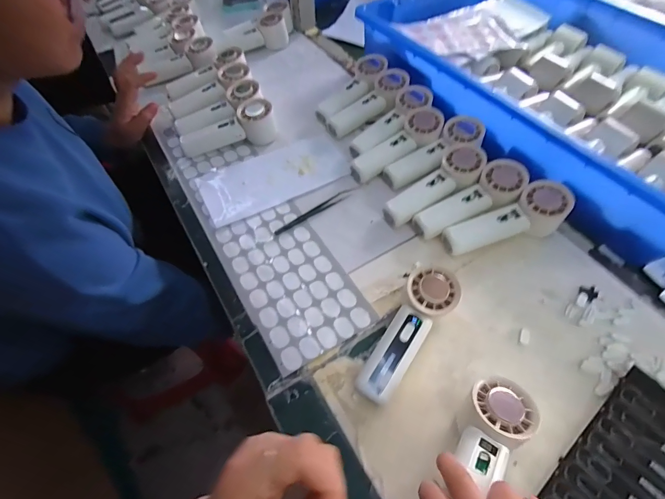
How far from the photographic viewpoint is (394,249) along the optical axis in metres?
0.470

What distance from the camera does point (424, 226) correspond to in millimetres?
458

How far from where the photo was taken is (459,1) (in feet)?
2.578

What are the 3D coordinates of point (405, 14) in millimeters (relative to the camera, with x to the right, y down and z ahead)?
(150, -483, 717)

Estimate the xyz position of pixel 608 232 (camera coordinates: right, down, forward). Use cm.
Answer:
(36.1, -2.3, 45.5)

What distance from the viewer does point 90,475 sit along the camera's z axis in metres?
1.110

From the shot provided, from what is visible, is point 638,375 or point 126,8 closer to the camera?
point 638,375

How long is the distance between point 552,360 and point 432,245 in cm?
18.8

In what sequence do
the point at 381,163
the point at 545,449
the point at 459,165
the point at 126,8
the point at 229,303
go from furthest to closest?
the point at 126,8 > the point at 381,163 > the point at 459,165 > the point at 229,303 > the point at 545,449

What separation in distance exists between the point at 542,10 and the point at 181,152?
2.694 ft

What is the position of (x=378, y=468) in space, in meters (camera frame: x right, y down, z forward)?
(0.043, 0.208, 0.331)

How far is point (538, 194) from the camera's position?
0.447 meters

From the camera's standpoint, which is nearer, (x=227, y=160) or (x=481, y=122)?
(x=481, y=122)

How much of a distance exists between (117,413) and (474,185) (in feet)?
4.060

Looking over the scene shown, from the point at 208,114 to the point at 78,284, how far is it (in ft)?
1.244

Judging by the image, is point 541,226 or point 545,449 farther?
point 541,226

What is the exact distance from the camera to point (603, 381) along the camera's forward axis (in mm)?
363

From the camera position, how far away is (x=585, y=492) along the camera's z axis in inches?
12.23

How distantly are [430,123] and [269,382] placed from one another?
0.439 meters

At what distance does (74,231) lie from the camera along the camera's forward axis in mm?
367

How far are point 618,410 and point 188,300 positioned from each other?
55.6cm

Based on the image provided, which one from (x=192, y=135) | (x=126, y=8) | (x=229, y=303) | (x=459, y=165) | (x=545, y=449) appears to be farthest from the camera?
(x=126, y=8)

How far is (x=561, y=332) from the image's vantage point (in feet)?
1.285
